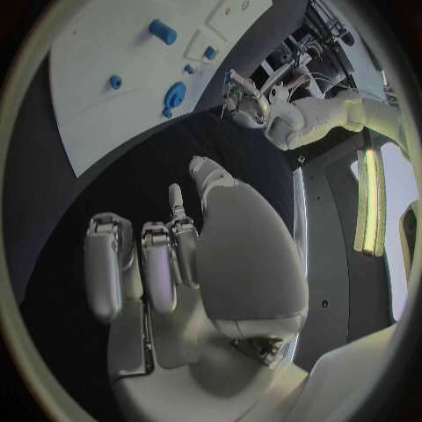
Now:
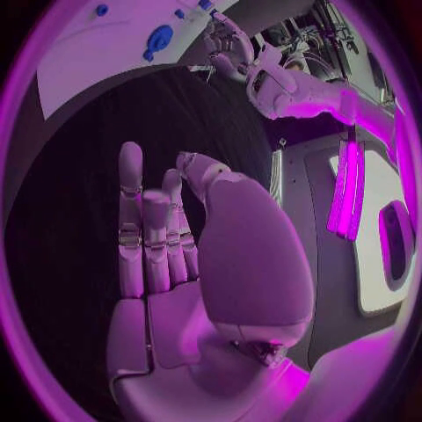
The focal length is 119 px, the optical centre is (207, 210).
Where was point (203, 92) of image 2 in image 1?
[219, 128]
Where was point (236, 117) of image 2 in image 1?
[253, 146]
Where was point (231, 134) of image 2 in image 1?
[250, 164]
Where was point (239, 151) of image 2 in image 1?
[260, 180]
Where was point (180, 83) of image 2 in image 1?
[197, 123]
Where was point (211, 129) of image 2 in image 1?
[231, 163]
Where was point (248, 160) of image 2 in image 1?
[269, 187]
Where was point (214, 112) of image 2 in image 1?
[231, 146]
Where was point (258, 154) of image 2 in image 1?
[279, 178]
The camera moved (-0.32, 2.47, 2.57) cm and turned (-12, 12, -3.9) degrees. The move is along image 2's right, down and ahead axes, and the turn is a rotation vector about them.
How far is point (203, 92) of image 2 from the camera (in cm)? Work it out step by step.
In image 1: (219, 128)
Lens distortion: too large to triangulate
Estimated depth ≈ 104.3 cm
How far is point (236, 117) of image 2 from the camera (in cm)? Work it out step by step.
In image 1: (253, 146)
Lens distortion: too large to triangulate
Estimated depth ≈ 145.2 cm
